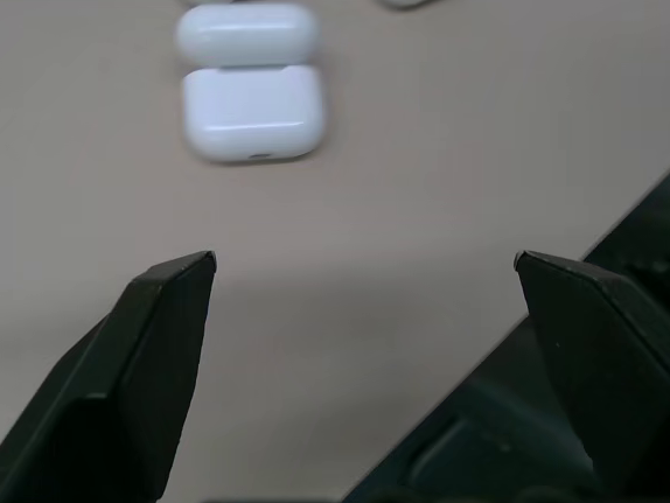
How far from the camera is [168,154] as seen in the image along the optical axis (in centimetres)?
16.5

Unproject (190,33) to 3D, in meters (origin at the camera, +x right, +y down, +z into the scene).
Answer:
(-0.049, -0.075, 0.152)

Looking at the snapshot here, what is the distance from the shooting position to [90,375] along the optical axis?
0.194ft

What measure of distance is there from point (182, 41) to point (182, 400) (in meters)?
0.132

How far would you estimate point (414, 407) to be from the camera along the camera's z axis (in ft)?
0.486

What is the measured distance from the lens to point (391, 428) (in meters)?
0.143

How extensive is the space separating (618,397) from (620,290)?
1.7cm

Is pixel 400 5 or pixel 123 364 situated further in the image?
pixel 400 5

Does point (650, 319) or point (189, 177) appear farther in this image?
point (189, 177)

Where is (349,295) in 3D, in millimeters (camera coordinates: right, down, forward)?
(5, 15, 153)

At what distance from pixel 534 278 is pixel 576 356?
1.8 centimetres

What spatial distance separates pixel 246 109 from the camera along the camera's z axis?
0.156 meters

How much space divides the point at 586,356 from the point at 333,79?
0.147 metres

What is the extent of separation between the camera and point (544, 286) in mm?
88

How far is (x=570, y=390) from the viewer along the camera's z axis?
7.9 cm

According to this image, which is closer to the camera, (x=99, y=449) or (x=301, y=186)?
(x=99, y=449)

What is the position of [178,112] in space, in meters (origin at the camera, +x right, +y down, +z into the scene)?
(-0.060, -0.053, 0.170)

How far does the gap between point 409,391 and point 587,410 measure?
0.079m

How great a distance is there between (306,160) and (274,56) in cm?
3.9

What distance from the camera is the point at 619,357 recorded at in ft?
0.224

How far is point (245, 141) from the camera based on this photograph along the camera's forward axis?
0.157m
